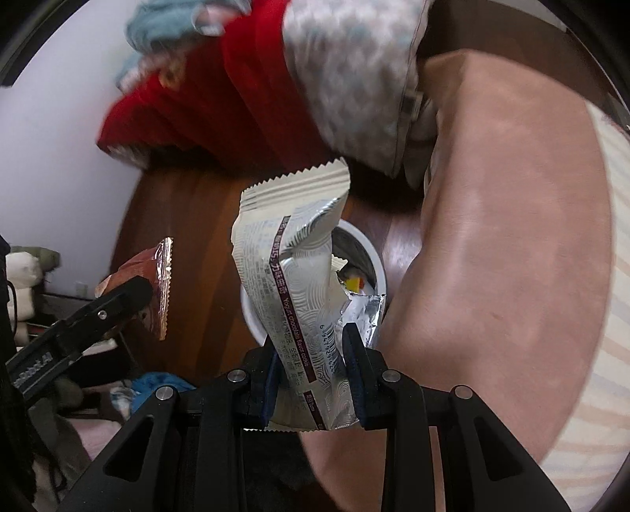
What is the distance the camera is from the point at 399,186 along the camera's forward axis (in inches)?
24.51

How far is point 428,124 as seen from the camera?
1.115 feet

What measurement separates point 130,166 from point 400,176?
1498mm

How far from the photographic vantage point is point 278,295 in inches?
2.93

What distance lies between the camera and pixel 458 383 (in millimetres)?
139

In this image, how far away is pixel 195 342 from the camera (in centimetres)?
80.7

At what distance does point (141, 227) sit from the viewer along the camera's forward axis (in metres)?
1.126

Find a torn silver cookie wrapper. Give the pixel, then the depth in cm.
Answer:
(291, 276), 7.3 cm

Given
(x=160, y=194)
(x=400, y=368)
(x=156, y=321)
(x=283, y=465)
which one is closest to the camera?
(x=156, y=321)

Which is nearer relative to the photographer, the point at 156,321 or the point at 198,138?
the point at 156,321

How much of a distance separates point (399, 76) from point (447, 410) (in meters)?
0.373

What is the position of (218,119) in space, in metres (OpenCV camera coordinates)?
(-0.237, -0.369, 0.497)

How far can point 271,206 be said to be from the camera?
85mm

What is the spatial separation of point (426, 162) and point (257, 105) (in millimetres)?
368

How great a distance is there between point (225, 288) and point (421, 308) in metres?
0.730

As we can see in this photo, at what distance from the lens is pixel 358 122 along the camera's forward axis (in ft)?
1.169

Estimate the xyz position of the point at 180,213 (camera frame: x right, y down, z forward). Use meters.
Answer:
(-0.606, -0.245, 0.981)

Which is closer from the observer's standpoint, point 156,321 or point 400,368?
point 156,321
